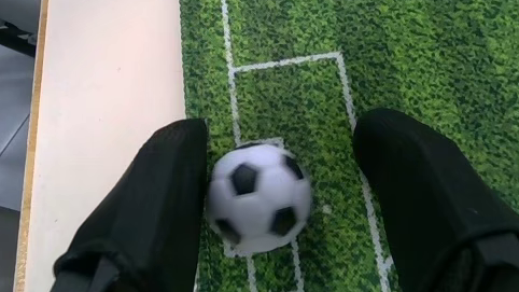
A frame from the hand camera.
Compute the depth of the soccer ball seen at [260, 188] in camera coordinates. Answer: 8.7 cm
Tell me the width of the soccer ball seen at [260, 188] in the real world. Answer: 2.2 cm
